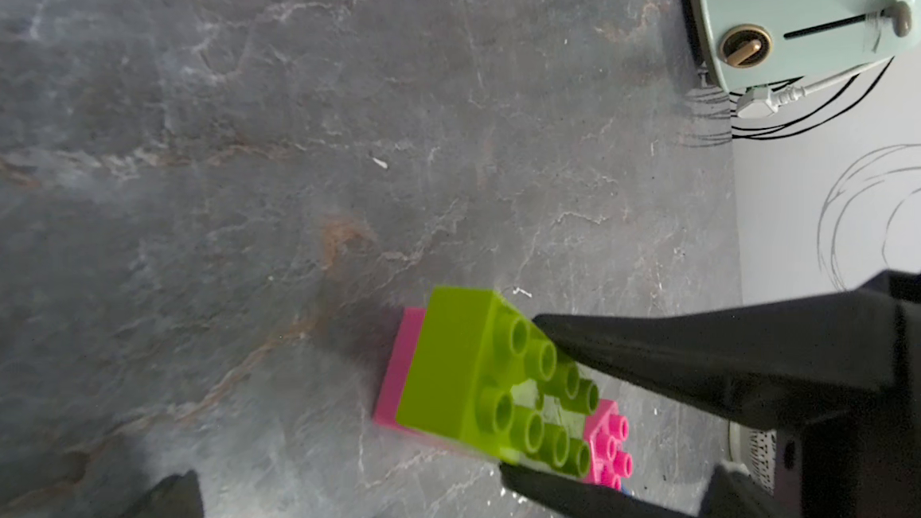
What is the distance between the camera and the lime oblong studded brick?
That's 12.1 cm.
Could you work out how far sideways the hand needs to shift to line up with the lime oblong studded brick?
Looks like 0.8 cm right.
